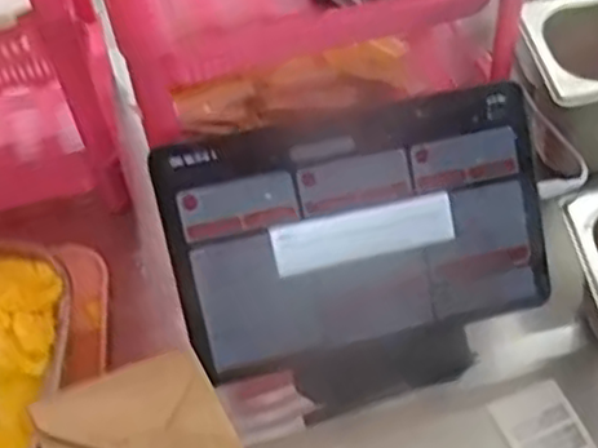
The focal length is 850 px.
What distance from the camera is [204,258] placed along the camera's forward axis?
1.828ft

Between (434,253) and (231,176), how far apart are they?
0.146m

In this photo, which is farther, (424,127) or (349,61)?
(349,61)

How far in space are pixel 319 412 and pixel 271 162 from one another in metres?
0.190

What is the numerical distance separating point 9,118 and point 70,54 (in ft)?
0.655

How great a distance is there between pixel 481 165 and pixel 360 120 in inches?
3.46

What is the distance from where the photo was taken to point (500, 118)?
0.564 metres

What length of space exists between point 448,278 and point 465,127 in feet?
0.344

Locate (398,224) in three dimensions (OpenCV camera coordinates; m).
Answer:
(0.067, 0.000, 0.572)

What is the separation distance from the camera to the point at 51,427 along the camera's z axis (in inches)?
20.73

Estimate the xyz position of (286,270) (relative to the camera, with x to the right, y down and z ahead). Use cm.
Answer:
(-0.8, 3.0, 56.5)

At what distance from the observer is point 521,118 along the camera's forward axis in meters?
0.567

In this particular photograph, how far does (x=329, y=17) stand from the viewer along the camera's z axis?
63.5cm

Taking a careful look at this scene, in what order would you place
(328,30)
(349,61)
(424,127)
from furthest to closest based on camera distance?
1. (349,61)
2. (328,30)
3. (424,127)

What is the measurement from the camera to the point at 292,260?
566 millimetres

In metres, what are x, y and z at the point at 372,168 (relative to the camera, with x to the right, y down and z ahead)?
(0.049, -0.037, 0.564)

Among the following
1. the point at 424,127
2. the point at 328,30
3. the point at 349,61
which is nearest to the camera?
the point at 424,127

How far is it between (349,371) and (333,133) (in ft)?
0.608

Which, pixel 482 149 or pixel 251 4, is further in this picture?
pixel 251 4

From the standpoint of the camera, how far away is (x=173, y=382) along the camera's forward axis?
0.548 m

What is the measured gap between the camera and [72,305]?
65.8cm

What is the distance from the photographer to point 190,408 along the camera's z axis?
0.541 metres

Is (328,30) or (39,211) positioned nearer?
(328,30)
